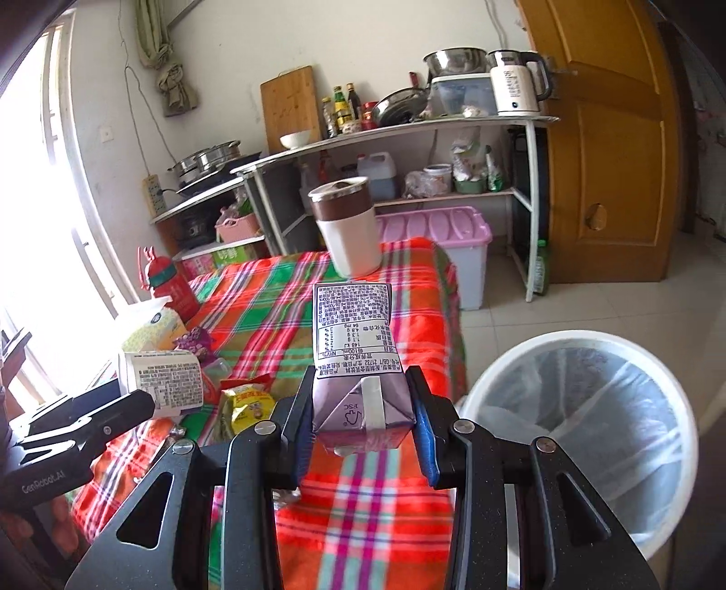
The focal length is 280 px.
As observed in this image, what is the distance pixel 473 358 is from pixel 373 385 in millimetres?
854

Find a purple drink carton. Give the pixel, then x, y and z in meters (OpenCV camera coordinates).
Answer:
[358, 363], at (-0.001, 0.021, 0.102)

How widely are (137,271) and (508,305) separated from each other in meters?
1.713

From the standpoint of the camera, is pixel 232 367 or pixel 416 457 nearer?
pixel 416 457

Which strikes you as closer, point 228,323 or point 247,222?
point 228,323

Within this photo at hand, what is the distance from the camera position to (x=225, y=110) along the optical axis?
1.147 metres

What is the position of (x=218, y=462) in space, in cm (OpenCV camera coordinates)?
(-4.1, 4.5, 6.4)

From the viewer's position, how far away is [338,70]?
0.961 m

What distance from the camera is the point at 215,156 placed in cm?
103.1

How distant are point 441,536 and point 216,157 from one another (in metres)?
1.423

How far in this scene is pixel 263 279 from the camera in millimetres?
480

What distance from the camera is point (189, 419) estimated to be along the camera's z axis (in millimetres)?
249

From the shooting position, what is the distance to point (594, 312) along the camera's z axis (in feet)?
2.725

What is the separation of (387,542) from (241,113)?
5.601 ft

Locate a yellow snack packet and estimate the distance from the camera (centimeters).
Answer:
(249, 403), 22.0 centimeters

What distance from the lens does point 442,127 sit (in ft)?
2.723

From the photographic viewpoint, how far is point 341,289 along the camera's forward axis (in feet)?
0.441

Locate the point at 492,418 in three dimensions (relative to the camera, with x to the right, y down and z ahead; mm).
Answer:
(118, 101, 216)

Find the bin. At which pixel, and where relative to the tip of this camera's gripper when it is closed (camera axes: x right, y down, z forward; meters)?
(585, 430), offset (0.267, 0.113, 0.098)

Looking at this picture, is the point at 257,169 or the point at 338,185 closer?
the point at 338,185
